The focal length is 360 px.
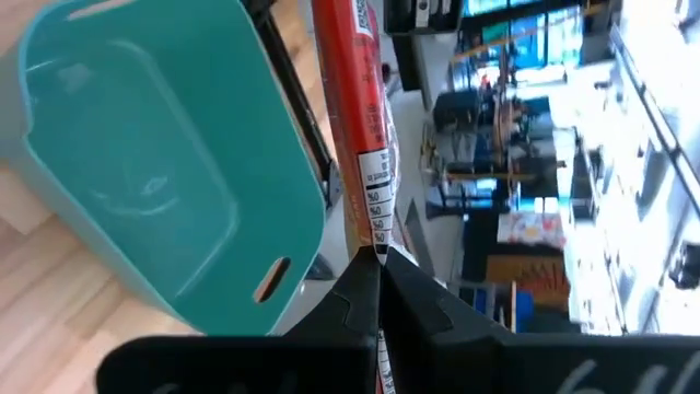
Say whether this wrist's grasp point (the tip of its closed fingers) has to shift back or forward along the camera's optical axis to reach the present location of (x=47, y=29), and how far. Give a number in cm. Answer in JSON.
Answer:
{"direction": "forward", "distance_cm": 8.5}

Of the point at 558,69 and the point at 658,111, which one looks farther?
the point at 558,69

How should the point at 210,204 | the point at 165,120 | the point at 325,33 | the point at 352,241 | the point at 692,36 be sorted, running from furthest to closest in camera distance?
the point at 692,36 → the point at 210,204 → the point at 165,120 → the point at 352,241 → the point at 325,33

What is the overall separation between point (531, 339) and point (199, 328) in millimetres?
344

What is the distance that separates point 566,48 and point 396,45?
473.8cm

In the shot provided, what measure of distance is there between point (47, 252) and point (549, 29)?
5.37m

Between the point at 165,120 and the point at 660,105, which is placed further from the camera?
the point at 660,105

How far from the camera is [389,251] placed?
9.8 cm

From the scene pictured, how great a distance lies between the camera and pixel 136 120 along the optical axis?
32.7 centimetres

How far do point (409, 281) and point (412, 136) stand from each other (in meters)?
3.77

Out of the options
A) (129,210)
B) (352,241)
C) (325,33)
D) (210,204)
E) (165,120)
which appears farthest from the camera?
(210,204)

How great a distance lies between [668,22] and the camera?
11.519 ft

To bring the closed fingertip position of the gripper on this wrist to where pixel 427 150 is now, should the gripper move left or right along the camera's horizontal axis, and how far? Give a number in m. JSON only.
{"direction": "right", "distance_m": 0.935}

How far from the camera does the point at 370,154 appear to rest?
92 millimetres

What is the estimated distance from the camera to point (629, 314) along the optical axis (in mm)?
4190

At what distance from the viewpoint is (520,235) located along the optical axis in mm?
4749

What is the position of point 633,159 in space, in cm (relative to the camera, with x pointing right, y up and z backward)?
(342.1, 48.0, -419.2)

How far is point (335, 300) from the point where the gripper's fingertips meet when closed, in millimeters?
41

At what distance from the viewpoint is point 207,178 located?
1.293 feet

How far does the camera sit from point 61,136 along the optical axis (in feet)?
0.90

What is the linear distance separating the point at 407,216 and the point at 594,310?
283.3 centimetres

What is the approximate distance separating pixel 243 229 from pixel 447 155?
4.23 metres

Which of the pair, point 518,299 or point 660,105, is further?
point 518,299

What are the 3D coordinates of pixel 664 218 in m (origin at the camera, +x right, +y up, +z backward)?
(3.561, -0.212, -3.942)

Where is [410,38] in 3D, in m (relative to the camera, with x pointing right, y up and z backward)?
(0.116, 0.295, -0.649)

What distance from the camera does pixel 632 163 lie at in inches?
165.44

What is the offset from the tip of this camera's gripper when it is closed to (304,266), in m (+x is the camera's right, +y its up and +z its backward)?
(-0.056, -0.052, -0.266)
